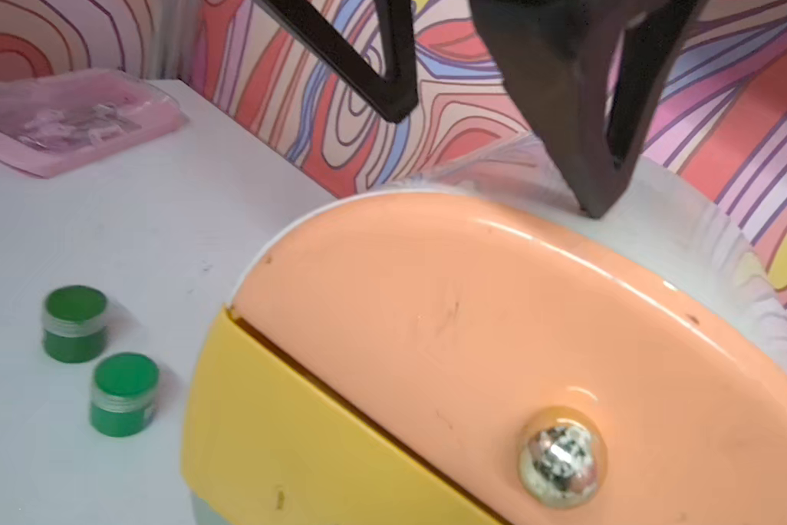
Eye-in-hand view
How far is the yellow drawer seen at (294, 467) to the round gold knob seen at (560, 454) (centimetres)? A rough figure will do. Tell me briefly. 9 cm
Which of these two is further from the camera: the yellow drawer, the round gold knob seen at (560, 454)? Answer in a sentence. The yellow drawer is further.
I'm curious how wide the round gold knob seen at (560, 454) is. Report lengths in centimetres. A rough figure will do. Tell me briefly. Around 2 cm across.
